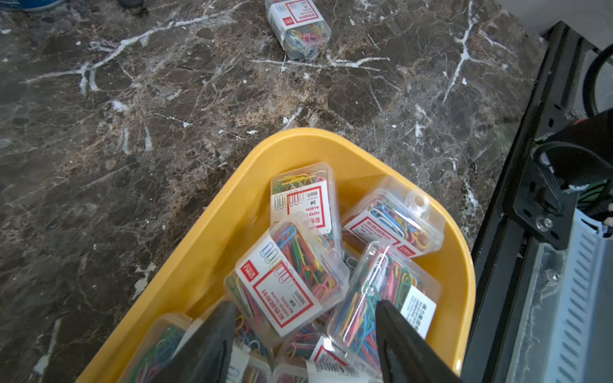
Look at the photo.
Please tell me whether point (335, 324) or point (538, 358) is farther from the camera. Answer in a sentence.
Answer: Point (538, 358) is the farther one.
Estimate the camera's range to point (218, 369). Tell me briefly.
Answer: Maybe 3.1 inches.
Report the depth value at point (426, 69). Answer in a sentence.
Answer: It's about 11.2 inches away.
